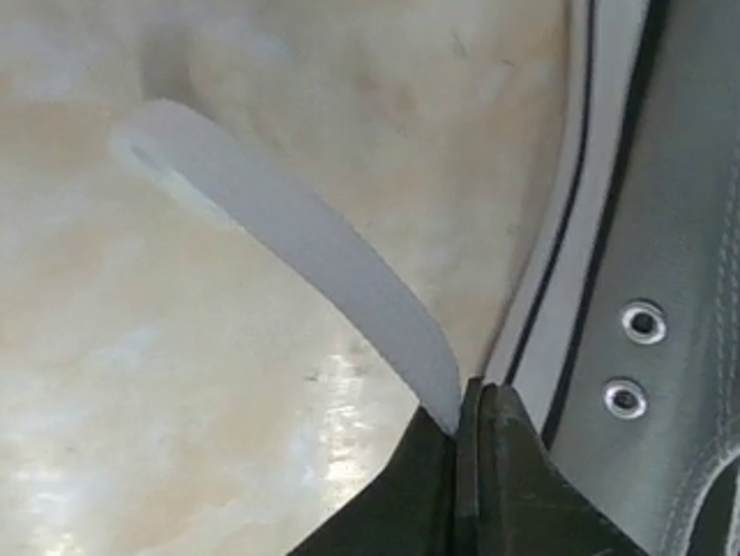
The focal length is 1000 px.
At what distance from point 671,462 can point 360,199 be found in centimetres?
8.1

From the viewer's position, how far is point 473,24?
7.13 inches

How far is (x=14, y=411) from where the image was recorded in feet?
0.619

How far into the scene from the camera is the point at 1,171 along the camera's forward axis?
16.3 cm

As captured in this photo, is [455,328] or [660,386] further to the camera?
[455,328]

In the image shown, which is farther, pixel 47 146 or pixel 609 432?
pixel 609 432

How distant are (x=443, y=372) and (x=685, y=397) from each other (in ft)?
0.231

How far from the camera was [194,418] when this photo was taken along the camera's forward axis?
20.7 centimetres

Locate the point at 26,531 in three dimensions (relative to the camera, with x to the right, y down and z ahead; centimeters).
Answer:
(-6.8, 5.1, 20.5)

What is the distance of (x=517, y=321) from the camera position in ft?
0.719

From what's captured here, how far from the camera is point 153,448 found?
0.677 feet

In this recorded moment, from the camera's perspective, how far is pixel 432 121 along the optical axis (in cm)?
18.9

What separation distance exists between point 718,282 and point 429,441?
0.083 metres

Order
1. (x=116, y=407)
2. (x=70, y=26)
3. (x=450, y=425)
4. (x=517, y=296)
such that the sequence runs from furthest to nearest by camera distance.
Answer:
1. (x=517, y=296)
2. (x=116, y=407)
3. (x=70, y=26)
4. (x=450, y=425)

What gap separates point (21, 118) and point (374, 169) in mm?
62

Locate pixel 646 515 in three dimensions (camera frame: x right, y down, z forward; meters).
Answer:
(0.057, 0.049, 0.201)

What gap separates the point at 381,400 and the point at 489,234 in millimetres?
46

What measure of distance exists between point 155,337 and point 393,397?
59 millimetres

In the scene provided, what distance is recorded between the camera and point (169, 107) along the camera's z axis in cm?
16.0

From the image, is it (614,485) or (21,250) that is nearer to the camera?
(21,250)

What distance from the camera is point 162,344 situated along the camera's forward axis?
0.193m

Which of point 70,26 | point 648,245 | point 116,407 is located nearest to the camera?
point 70,26

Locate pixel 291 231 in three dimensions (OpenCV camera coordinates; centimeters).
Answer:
(-1.1, -0.7, 14.9)
